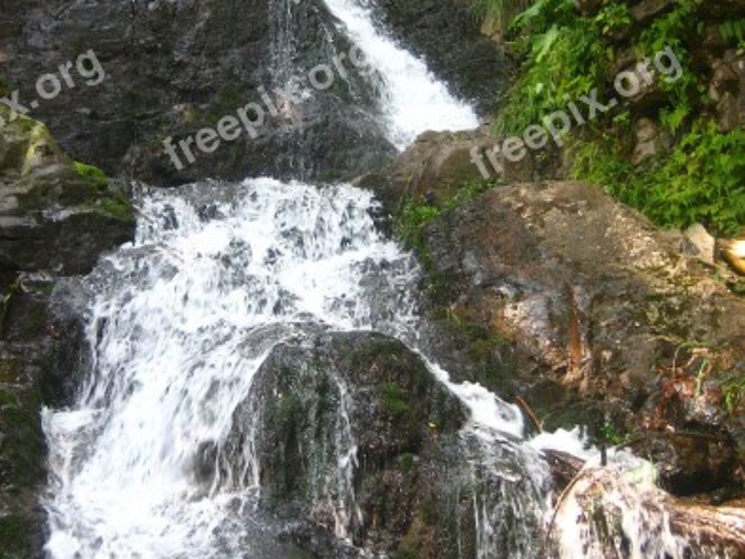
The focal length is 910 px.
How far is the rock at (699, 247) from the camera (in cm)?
635.5
